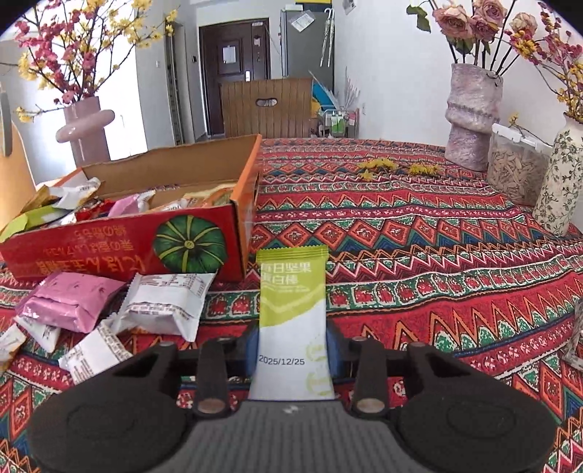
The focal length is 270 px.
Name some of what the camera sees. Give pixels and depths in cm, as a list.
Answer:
- pink packet (69,302): 14.9 cm
- table (437,262): 22.6 cm
- white packet (168,302): 16.0 cm
- red snack box (120,247): 18.5 cm
- green-and-white snack bar (292,313): 13.1 cm

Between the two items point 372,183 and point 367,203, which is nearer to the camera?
point 367,203

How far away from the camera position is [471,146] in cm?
45.0

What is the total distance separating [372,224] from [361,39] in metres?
1.941

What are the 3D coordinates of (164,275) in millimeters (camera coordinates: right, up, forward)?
(-95, -9, 185)

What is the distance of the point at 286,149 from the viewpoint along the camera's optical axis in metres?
0.533

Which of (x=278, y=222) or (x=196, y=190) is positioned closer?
(x=278, y=222)

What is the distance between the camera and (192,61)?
311.0cm

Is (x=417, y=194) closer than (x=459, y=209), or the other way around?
(x=459, y=209)

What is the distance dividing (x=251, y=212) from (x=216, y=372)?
0.619ft

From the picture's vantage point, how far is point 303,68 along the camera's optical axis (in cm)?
236.6

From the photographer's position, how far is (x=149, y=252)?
0.189m

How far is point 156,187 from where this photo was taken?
1.246 ft

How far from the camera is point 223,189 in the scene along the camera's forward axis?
308mm

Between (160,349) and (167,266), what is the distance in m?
0.133

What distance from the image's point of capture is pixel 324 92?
205.2cm

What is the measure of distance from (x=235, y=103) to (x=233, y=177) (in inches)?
34.17

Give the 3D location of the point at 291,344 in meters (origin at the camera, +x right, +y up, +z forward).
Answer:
(0.000, -0.037, 0.119)
